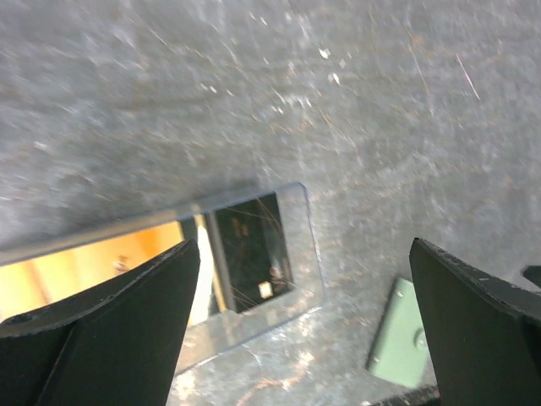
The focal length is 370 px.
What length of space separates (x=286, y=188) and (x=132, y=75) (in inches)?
5.73

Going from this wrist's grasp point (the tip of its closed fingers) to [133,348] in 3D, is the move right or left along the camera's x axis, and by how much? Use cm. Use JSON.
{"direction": "left", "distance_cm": 4.9}

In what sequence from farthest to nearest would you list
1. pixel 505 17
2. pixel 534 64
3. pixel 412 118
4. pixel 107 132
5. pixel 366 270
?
pixel 534 64
pixel 505 17
pixel 412 118
pixel 366 270
pixel 107 132

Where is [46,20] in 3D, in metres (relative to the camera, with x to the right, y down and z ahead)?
(-0.137, -0.112, 0.241)

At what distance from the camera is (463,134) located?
44.5cm

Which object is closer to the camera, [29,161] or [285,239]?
[29,161]

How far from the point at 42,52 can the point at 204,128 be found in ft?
0.352

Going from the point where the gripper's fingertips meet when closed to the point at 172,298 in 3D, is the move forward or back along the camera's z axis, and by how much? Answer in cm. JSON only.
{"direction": "back", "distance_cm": 2.7}

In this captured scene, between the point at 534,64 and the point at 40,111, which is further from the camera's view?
the point at 534,64

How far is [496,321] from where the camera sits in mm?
77

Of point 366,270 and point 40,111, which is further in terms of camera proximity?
point 366,270

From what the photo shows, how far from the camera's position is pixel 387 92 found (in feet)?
1.246

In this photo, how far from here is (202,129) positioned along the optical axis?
0.288 meters

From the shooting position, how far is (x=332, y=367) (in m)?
0.353

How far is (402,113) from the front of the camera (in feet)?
1.285

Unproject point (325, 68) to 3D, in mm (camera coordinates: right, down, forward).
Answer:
(52, -126, 340)

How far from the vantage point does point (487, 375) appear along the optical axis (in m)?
0.081

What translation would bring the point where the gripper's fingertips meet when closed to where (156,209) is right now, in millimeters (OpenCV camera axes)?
(-95, -14, 126)

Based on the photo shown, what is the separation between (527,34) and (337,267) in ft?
1.588

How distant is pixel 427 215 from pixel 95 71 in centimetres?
35.4

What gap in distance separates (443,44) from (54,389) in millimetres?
486

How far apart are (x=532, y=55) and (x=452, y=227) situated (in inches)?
12.85

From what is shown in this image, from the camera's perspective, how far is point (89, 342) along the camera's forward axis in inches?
3.08

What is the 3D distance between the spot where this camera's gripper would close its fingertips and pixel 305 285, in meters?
0.197

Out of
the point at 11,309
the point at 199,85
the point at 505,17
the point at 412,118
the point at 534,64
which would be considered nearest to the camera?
the point at 11,309

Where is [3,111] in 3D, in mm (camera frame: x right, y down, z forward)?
(-156, -54, 233)

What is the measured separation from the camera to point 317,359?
1.129 feet
